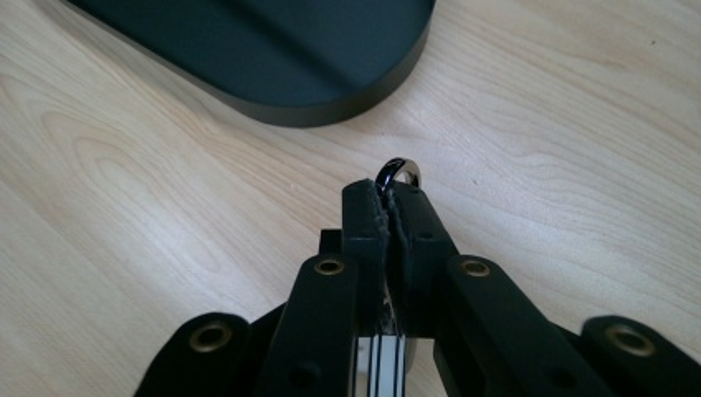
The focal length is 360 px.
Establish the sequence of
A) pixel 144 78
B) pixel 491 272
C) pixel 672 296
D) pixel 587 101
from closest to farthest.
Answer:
pixel 491 272, pixel 672 296, pixel 587 101, pixel 144 78

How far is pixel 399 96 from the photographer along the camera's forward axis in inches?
8.25

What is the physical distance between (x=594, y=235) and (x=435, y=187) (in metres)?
0.086

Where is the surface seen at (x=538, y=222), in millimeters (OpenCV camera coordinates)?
(101, 12, 191)

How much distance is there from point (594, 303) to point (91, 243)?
0.908 ft

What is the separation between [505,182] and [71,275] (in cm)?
25.0

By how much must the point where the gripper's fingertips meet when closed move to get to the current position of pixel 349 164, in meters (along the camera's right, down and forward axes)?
(-0.009, -0.028, 0.092)

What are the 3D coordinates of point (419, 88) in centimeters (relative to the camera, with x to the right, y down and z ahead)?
(4.1, -6.5, 21.0)

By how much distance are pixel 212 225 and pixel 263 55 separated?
10.7 centimetres

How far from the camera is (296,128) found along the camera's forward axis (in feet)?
0.687

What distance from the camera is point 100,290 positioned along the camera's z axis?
0.658 ft

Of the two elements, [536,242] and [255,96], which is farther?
[255,96]

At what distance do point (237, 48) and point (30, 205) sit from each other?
15.6 centimetres

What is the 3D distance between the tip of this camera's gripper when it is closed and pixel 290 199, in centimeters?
10.0

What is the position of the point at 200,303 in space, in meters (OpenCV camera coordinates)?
(-0.081, 0.057, 0.195)

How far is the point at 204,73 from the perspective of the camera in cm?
21.9

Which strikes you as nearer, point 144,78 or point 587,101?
point 587,101

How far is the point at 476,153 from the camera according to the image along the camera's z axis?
0.657 feet

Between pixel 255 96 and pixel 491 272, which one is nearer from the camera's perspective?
pixel 491 272

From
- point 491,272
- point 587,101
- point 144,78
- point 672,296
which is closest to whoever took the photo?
point 491,272

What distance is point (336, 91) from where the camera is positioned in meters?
0.210

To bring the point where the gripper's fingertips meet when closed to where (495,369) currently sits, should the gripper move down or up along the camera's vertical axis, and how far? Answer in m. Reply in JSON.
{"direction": "down", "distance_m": 0.017}

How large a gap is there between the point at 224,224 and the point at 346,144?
8.3 centimetres

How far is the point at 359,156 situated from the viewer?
204 millimetres

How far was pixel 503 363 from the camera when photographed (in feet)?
0.169

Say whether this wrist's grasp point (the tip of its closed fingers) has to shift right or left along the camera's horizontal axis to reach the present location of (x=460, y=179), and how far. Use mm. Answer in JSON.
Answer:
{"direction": "right", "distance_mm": 53}

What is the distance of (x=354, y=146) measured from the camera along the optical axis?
20.6 cm
